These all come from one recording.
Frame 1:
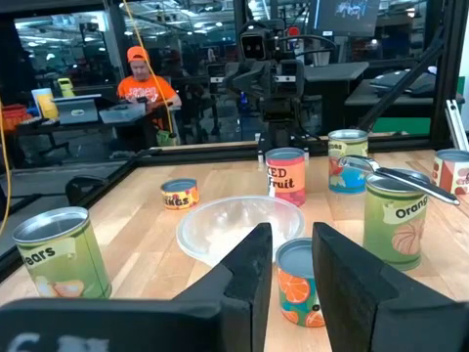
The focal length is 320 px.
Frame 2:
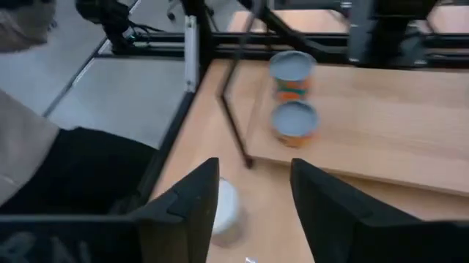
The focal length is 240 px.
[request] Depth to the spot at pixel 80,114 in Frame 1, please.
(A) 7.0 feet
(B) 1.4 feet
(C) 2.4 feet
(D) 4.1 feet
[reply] A
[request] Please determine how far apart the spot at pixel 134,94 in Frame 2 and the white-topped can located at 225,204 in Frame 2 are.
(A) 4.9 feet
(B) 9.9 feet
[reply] A
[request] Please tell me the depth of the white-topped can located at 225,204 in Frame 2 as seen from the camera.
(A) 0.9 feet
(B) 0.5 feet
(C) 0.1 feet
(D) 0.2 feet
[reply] A
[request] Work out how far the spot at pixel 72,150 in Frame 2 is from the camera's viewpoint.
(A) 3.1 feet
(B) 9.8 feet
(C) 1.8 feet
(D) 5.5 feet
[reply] C
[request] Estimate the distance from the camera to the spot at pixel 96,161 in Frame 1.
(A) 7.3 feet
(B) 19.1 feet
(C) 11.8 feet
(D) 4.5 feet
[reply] C
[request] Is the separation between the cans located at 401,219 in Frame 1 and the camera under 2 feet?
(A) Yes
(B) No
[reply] A
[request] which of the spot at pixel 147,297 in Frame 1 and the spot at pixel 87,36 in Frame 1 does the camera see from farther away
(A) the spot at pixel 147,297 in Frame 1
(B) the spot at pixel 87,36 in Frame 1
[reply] B
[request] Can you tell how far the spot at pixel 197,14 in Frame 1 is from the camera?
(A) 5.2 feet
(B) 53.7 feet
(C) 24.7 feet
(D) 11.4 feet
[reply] D
